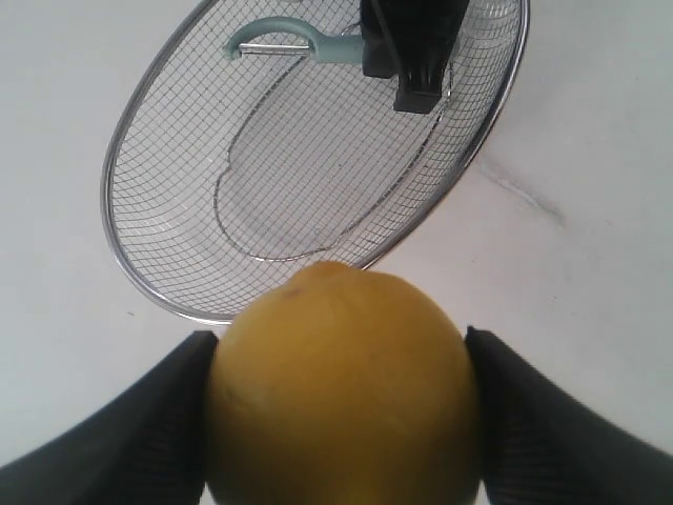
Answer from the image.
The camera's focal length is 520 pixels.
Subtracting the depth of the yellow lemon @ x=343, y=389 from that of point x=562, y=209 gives 238 millimetres.
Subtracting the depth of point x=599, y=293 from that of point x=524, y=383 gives -214 millimetres.
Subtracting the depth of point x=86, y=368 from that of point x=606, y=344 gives -74 millimetres.
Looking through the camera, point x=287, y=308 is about 99 millimetres away.
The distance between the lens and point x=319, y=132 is 385 millimetres.
